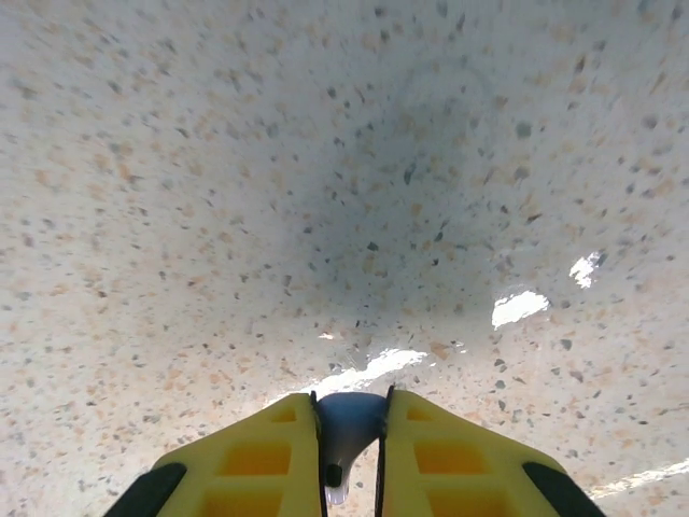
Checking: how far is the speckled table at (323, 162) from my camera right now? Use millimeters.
108 mm

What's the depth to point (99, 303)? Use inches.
5.1 in

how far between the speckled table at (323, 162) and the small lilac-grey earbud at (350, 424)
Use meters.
0.064 m

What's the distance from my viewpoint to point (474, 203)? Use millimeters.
106 mm

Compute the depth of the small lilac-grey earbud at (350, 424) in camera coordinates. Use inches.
3.2 in

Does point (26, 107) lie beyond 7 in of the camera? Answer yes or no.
no

